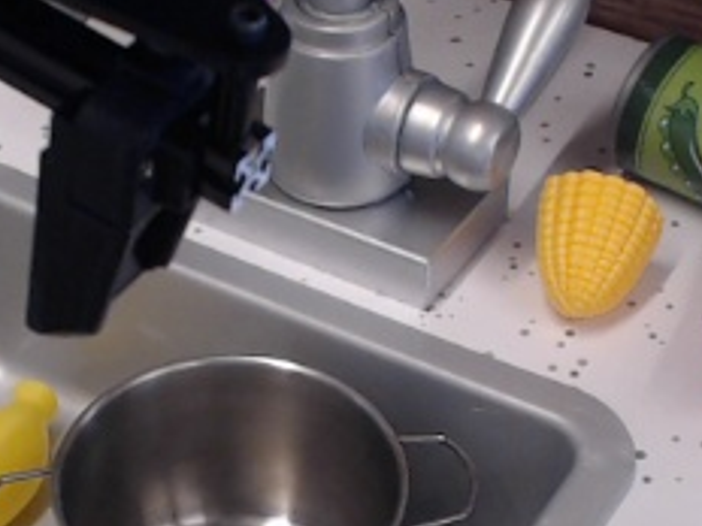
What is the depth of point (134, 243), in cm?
29.9
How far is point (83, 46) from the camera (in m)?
0.27
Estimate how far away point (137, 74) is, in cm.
25.9
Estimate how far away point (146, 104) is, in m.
0.26
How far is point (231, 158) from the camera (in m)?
0.26
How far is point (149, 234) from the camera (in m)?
0.30
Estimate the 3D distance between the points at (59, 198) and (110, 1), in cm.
3.4
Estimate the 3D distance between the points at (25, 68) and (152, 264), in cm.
4.5
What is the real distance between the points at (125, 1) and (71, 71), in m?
0.02
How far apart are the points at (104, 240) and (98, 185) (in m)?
0.01
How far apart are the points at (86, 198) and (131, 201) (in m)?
0.007
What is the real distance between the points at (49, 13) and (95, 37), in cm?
0.8
